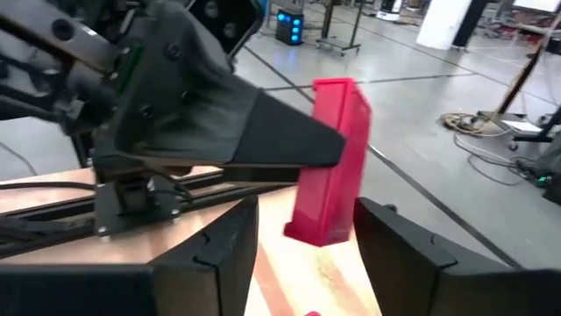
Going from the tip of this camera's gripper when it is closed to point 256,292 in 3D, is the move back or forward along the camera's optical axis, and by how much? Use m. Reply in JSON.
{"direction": "forward", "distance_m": 0.294}

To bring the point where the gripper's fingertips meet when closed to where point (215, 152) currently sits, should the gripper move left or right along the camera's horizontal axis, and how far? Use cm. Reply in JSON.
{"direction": "left", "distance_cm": 3.5}

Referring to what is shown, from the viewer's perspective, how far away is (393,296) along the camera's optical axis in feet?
0.253

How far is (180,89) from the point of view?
0.109 metres

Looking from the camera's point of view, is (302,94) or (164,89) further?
(302,94)

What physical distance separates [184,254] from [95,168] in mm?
395

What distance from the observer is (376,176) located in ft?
7.050

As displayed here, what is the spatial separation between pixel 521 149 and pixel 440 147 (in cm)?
91.1

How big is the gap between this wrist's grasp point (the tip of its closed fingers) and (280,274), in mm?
357

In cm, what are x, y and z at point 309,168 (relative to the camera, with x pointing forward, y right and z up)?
(10.9, 1.1, -0.4)

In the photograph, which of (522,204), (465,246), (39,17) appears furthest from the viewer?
(522,204)

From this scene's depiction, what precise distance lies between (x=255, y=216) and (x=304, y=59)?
14.895 ft

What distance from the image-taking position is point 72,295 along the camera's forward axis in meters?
0.037

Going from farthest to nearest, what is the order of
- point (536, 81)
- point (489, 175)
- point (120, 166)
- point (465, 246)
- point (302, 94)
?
point (536, 81) → point (302, 94) → point (489, 175) → point (465, 246) → point (120, 166)

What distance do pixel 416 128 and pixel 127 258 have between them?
298.8 cm

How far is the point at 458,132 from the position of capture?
2.936 m

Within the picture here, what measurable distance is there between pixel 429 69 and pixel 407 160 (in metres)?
3.026

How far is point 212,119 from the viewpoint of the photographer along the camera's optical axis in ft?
0.354

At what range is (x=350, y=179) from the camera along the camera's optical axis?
4.54 inches

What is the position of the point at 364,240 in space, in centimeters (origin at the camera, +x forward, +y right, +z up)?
(9.5, 2.8, -2.7)

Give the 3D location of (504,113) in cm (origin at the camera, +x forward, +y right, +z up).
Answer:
(328.7, 260.8, 53.6)

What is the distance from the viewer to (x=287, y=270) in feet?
1.437

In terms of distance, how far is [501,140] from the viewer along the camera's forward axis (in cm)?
291.8

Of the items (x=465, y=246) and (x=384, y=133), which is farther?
(x=384, y=133)

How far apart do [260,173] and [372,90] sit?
3744mm

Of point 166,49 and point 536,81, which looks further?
point 536,81

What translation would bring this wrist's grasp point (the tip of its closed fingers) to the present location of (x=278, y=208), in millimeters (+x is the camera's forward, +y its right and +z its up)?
(436, -15, -75)
